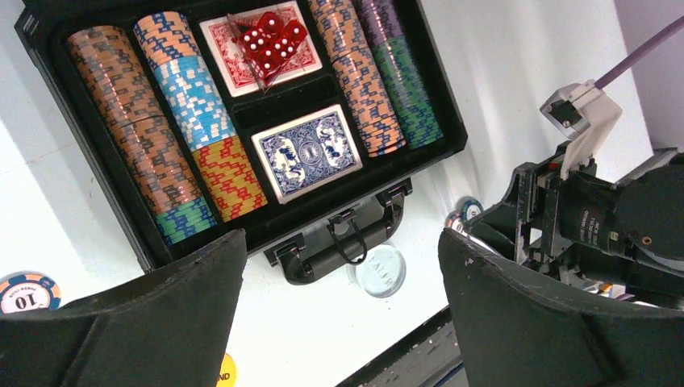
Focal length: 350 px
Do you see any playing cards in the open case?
Yes, there are playing cards in the case.

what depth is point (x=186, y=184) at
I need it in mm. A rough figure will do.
264 mm

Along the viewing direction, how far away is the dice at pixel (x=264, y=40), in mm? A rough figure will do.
282 mm

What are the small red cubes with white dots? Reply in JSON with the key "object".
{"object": "dice"}

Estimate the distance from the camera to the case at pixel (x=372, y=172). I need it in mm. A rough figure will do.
330 mm

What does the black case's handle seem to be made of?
It seems to be made of black plastic.

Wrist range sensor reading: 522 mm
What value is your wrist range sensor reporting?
522 mm

